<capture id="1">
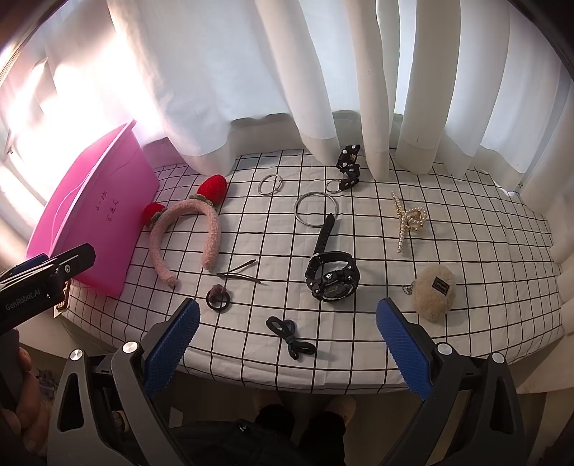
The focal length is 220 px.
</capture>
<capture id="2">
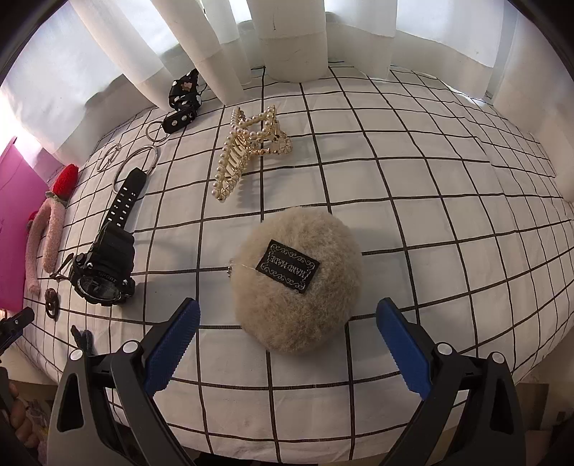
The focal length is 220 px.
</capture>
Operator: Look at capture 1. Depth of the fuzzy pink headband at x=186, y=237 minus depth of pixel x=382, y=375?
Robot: The depth gap between pixel x=382, y=375 and the farther fuzzy pink headband at x=186, y=237 is 15 cm.
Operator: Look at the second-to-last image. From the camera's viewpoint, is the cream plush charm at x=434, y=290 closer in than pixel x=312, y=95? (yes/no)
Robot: yes
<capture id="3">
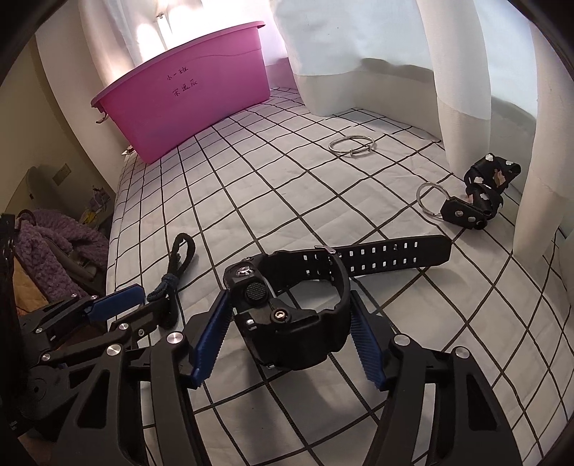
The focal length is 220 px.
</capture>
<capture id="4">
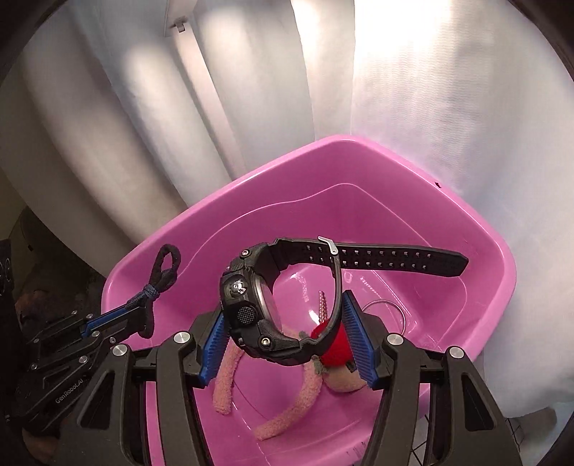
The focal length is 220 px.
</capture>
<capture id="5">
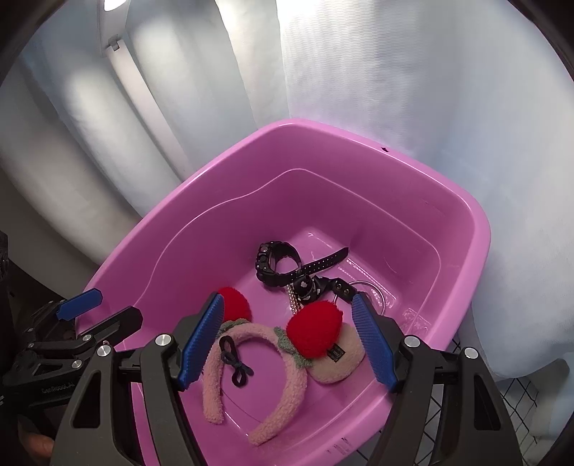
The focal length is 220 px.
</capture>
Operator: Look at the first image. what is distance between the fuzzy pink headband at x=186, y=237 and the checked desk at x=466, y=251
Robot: Measured point to point, the fuzzy pink headband at x=186, y=237 and the checked desk at x=466, y=251 are 50 cm apart.
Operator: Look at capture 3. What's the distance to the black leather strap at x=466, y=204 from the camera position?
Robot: Looking through the camera, the black leather strap at x=466, y=204 is about 12 cm away.
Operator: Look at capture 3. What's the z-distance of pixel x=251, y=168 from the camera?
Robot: The distance from the camera to pixel x=251, y=168 is 24 cm.
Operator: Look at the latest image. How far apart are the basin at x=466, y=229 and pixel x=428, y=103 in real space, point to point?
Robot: The straight-line distance between the basin at x=466, y=229 and pixel x=428, y=103 is 10 cm.
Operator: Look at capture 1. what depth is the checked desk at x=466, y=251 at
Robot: The estimated depth of the checked desk at x=466, y=251 from the camera is 29 cm.
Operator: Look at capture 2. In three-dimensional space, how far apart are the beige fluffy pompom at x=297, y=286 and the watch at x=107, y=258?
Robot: The beige fluffy pompom at x=297, y=286 and the watch at x=107, y=258 sit about 13 cm from each other.
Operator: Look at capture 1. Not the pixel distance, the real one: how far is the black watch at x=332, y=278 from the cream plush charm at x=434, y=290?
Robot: The segment joining the black watch at x=332, y=278 and the cream plush charm at x=434, y=290 has a length of 14 cm.
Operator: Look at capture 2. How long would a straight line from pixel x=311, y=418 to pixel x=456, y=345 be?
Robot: The distance separating pixel x=311, y=418 and pixel x=456, y=345 is roughly 10 cm.
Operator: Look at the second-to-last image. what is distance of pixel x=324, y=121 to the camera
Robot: The estimated depth of pixel x=324, y=121 from the camera is 27 cm.
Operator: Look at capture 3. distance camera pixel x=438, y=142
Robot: Seen from the camera, pixel x=438, y=142 lies at a depth of 20 cm.
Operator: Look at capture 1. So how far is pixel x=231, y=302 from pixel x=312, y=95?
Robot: Taking depth into account, pixel x=231, y=302 and pixel x=312, y=95 are 33 cm apart.
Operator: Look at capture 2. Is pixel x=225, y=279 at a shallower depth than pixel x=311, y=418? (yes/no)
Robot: no
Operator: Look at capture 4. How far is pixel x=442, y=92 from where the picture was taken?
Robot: The distance between the lens and pixel x=442, y=92 is 10 cm.
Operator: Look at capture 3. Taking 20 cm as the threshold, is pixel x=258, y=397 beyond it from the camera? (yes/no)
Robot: no
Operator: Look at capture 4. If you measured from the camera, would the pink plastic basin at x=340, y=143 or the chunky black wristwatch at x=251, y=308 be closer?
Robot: Comparing the pink plastic basin at x=340, y=143 with the chunky black wristwatch at x=251, y=308, the nearer to the camera is the chunky black wristwatch.
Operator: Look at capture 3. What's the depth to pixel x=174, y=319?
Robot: The depth of pixel x=174, y=319 is 14 cm.
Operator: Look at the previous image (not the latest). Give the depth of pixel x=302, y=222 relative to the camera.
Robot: Relative to the camera, pixel x=302, y=222 sits at a depth of 30 cm.
